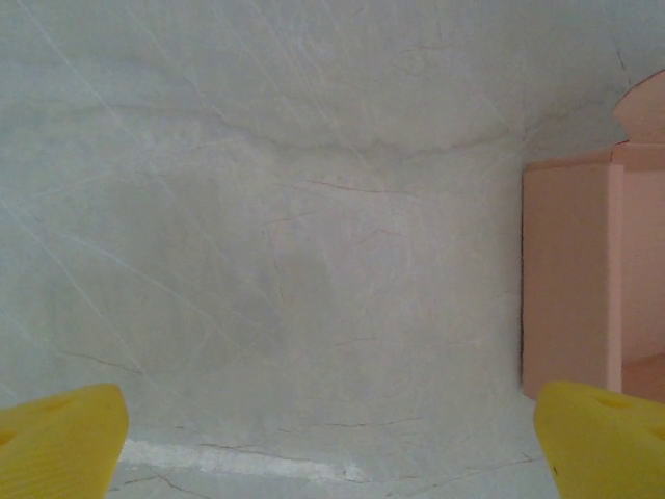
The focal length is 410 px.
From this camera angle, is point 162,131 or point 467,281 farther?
point 467,281

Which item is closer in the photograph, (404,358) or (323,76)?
(323,76)

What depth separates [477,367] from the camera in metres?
0.177

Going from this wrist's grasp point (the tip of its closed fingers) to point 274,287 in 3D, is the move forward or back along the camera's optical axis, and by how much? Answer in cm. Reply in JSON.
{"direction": "forward", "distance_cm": 4.9}

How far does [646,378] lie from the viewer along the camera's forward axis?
0.203 meters

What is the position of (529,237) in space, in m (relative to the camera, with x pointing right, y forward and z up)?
(0.086, 0.173, 0.006)

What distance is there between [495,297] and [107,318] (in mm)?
150

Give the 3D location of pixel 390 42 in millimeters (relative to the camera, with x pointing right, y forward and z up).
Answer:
(23, 147, 76)

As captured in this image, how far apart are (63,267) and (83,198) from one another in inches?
0.84

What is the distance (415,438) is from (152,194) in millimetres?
139

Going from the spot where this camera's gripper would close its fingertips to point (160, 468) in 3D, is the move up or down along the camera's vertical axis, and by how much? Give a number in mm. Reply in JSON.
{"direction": "down", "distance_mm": 37}

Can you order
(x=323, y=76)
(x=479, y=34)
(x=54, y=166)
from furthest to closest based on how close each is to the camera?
(x=479, y=34) → (x=323, y=76) → (x=54, y=166)

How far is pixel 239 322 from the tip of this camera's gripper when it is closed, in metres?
0.056

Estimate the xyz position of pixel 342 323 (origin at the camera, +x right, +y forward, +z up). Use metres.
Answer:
(0.006, 0.152, -0.027)

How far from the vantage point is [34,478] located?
6.7 centimetres

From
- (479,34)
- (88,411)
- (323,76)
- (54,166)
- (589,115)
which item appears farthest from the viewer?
(589,115)

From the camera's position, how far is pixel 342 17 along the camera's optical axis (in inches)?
5.51

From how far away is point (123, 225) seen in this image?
0.123 m

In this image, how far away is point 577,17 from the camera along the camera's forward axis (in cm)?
17.6

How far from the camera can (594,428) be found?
74mm

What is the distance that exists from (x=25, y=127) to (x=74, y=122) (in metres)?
0.012

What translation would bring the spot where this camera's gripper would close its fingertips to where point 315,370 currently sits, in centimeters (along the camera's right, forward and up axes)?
(-0.5, 5.7, -0.9)

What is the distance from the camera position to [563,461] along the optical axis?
84 millimetres

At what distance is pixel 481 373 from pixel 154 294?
0.453 feet

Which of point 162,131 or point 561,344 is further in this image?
point 561,344

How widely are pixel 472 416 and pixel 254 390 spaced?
0.100 metres

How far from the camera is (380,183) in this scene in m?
0.152
